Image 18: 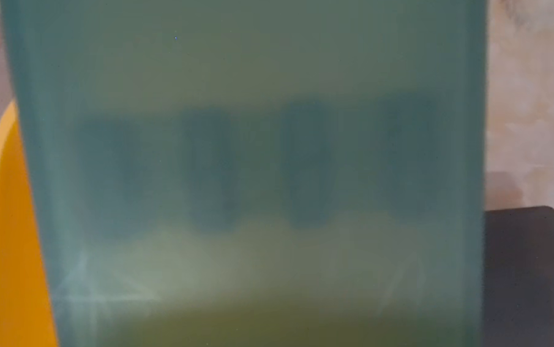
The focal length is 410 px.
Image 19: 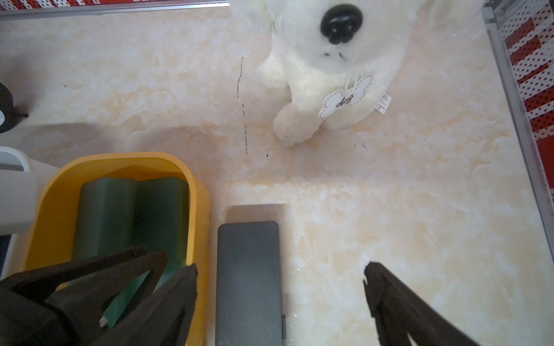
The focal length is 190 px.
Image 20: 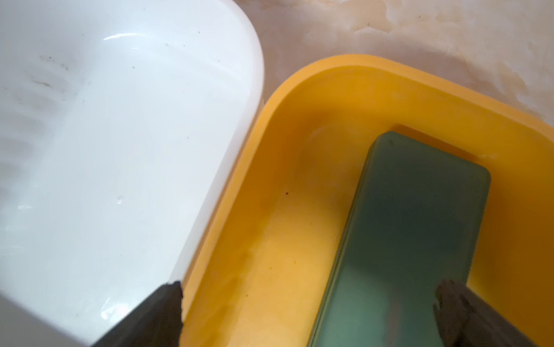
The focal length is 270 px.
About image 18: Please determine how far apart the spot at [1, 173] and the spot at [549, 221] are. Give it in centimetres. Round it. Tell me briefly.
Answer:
My estimate is 24 cm.
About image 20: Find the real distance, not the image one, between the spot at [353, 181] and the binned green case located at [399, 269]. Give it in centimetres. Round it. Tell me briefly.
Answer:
Estimated: 6 cm.
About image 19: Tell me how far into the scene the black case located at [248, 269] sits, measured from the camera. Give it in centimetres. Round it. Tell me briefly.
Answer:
It's 21 cm away.
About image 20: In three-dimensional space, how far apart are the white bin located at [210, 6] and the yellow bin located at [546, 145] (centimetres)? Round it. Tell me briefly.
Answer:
About 18 cm.
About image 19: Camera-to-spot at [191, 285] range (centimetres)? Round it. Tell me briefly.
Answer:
That's 10 cm.
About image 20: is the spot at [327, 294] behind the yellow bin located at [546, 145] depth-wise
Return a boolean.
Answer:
true
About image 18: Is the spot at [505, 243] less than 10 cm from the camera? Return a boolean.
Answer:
false
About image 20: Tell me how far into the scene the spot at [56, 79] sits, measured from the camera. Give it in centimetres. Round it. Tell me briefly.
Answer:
About 20 cm from the camera.
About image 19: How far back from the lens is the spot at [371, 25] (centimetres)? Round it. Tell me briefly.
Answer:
10 cm or so.
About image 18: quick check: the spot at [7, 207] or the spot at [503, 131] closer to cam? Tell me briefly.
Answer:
Pretty sure it's the spot at [7, 207].
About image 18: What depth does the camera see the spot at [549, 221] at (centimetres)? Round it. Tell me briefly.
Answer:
Roughly 19 cm from the viewpoint.
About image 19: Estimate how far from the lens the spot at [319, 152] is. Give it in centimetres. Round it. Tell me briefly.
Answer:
Somewhere near 26 cm.
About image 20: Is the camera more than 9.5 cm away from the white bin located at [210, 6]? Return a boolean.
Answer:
true
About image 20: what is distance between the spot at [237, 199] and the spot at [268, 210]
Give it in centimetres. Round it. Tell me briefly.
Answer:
roughly 5 cm
